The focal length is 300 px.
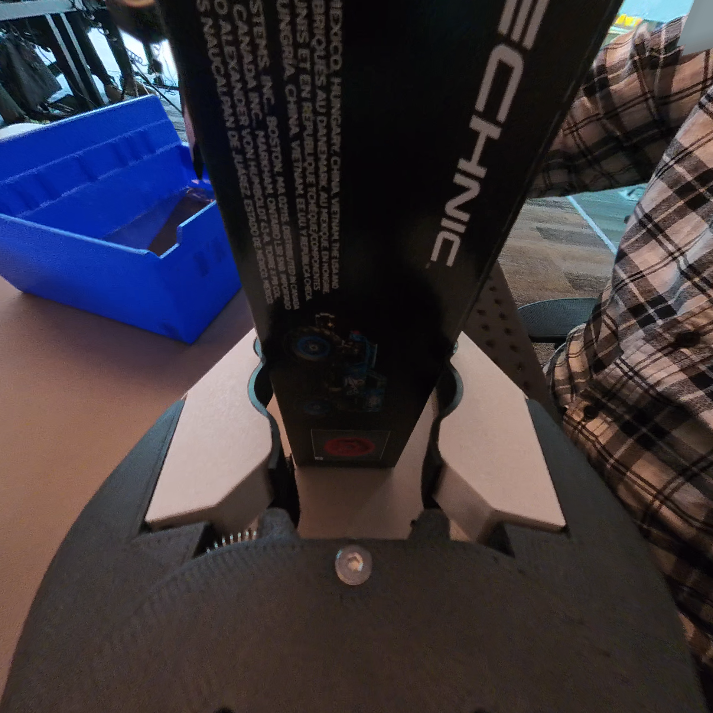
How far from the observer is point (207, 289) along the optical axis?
26.0 cm

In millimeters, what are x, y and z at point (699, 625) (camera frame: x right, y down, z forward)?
(268, 210, 234)

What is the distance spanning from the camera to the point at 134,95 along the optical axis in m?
2.56

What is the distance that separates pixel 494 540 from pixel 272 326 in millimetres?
79

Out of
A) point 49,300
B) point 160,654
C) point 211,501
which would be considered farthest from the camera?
point 49,300

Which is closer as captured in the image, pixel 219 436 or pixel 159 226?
pixel 219 436

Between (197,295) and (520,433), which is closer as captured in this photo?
(520,433)

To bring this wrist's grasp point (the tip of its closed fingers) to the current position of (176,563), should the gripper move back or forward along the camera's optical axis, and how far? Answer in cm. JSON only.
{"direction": "back", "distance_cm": 9.9}

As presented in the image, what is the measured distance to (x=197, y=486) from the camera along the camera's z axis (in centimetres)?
6.5

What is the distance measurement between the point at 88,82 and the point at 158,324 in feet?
10.96

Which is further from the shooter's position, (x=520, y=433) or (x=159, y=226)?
(x=159, y=226)

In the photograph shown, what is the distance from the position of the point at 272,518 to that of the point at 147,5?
0.39 m

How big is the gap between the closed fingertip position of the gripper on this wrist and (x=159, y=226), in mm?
360

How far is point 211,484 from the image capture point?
65 millimetres

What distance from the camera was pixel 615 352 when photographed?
27.3cm

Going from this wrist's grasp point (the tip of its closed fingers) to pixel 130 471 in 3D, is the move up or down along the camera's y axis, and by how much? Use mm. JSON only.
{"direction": "down", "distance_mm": 42}

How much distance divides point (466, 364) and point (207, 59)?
9.7 cm

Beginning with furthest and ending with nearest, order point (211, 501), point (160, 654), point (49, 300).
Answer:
1. point (49, 300)
2. point (211, 501)
3. point (160, 654)

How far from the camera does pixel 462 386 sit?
3.68 inches

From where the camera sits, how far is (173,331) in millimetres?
257

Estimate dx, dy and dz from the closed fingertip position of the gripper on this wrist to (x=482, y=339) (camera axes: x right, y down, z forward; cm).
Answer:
(11.9, -0.1, 13.1)

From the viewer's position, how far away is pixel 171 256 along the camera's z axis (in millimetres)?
203

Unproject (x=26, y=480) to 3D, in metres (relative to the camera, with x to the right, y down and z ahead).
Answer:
(-0.212, 0.080, 0.192)

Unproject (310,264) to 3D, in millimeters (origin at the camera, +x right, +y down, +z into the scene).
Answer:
(-12, -24, 77)

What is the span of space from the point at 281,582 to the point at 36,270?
330mm

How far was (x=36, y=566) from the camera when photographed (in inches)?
6.57

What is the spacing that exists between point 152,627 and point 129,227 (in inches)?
17.86
